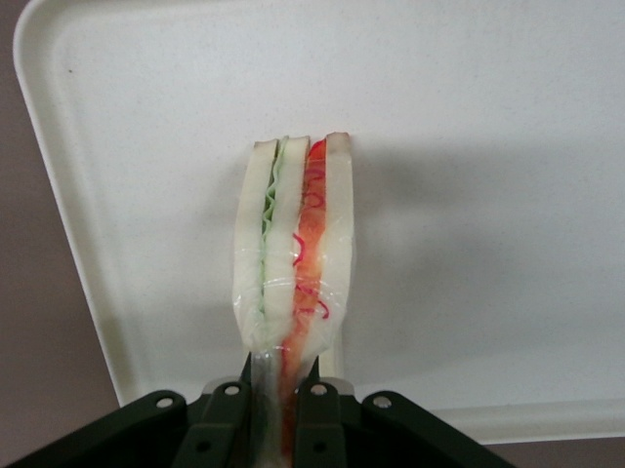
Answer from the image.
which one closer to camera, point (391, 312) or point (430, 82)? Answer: Point (430, 82)
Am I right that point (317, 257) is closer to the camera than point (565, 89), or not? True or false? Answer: True
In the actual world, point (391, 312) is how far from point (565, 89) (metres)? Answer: 0.143 meters
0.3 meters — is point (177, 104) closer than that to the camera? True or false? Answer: True
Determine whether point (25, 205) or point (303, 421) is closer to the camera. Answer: Point (303, 421)
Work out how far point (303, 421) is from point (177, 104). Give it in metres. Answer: 0.157 meters
